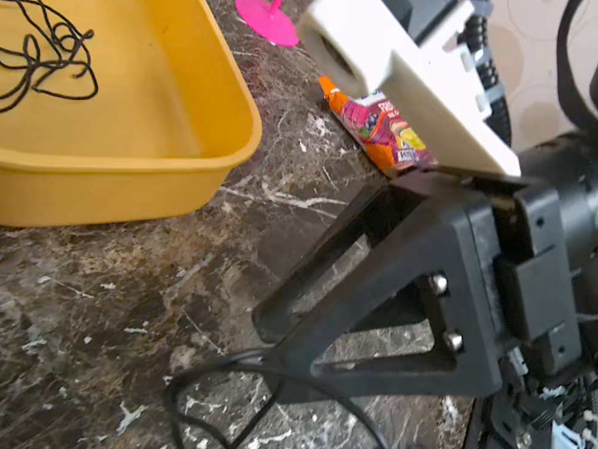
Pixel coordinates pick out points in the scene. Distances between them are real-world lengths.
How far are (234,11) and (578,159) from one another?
0.413 metres

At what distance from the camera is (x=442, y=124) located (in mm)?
135

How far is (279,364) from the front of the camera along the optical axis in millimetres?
134

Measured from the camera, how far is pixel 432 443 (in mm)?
275

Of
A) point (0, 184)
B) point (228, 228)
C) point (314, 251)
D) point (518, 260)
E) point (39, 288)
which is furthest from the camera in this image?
point (228, 228)

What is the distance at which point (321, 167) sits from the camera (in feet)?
1.281

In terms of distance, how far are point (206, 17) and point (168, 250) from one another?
0.157m

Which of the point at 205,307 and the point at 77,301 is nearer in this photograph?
the point at 77,301

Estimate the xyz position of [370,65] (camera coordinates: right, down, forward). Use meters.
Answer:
(0.023, -0.046, 0.126)

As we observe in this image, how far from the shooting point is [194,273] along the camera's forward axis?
10.83 inches

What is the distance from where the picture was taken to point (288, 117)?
40.9cm

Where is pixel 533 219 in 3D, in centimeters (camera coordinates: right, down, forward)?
(7.0, -0.2, 11.0)

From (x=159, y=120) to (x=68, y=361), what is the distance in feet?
0.546

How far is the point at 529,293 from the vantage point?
11.5 cm

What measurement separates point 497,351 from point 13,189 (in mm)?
212

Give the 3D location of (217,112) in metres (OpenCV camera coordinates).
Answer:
(-0.053, -0.073, 0.310)

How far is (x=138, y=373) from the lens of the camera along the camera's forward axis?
230 millimetres

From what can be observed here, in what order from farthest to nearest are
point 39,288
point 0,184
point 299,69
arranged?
1. point 299,69
2. point 39,288
3. point 0,184

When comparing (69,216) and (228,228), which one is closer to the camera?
(69,216)

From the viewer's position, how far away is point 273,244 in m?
0.314

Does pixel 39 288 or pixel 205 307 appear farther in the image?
pixel 205 307

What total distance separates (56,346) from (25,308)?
0.88 inches

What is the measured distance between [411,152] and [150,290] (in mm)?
285
